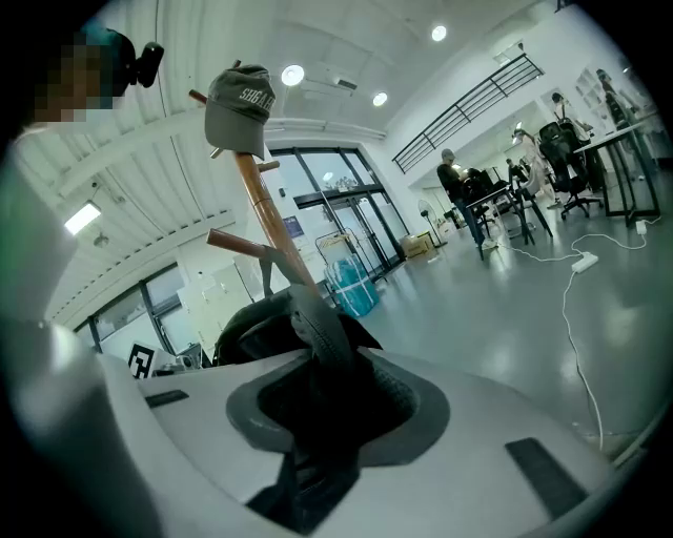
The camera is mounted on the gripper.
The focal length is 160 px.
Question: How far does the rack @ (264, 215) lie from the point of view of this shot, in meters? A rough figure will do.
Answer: 0.21 m

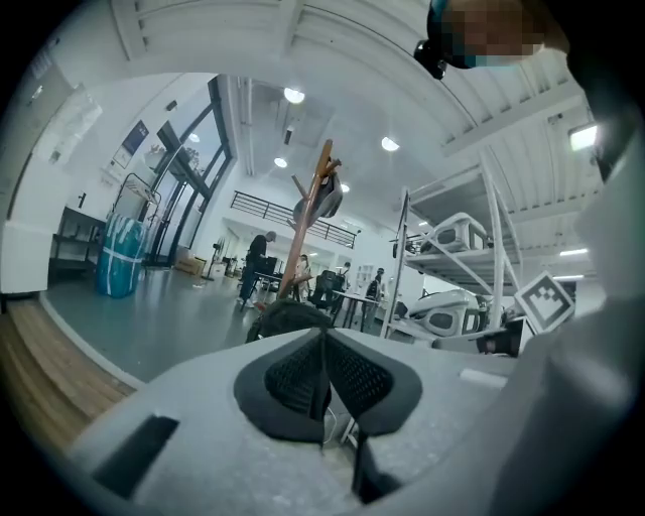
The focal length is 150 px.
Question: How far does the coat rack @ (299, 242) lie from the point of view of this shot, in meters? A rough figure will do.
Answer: 0.48 m

